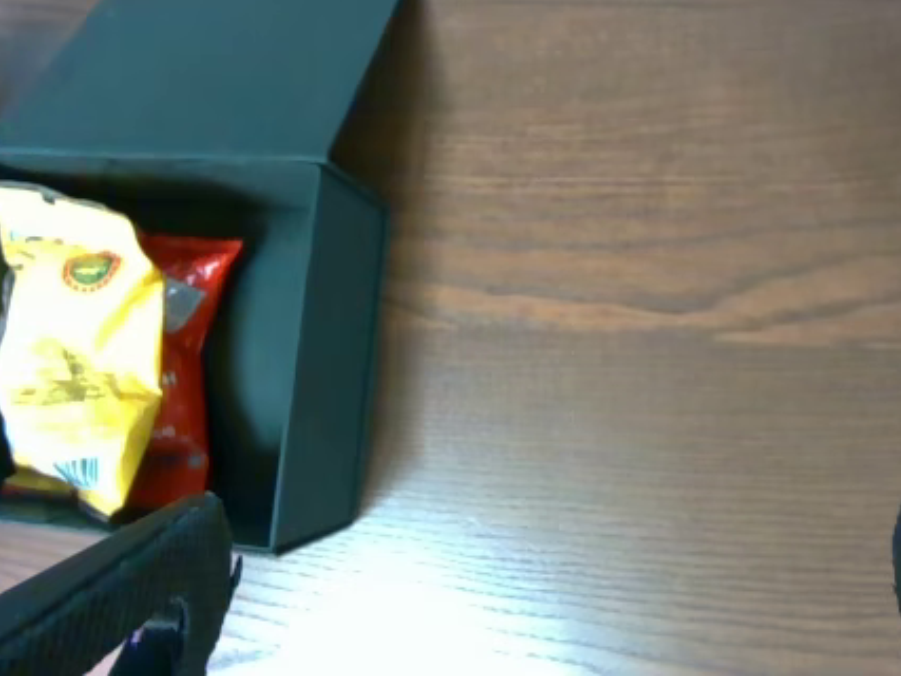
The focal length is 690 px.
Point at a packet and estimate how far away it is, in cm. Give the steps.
Location: (79, 351)
Edges: (66, 196), (93, 510)
Span in the image = √((93 − 66)² + (510 − 196)²) = 315 px
True span ≈ 15.1 cm
Distance from the camera = focal length × true span / span in the image = 690 × 15.1 / 315 = 33.1 cm
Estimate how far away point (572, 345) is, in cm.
37.0
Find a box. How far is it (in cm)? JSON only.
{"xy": [176, 119], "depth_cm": 34.8}
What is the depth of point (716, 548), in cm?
34.3
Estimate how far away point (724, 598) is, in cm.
33.9
